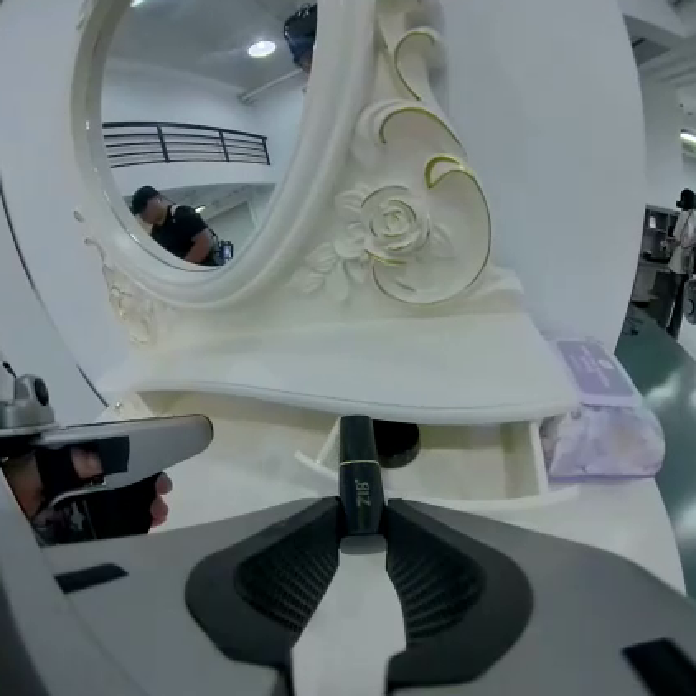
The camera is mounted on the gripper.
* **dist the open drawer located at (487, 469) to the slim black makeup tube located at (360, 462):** 128 mm
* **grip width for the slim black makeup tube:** 20 mm
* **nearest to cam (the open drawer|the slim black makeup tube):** The slim black makeup tube
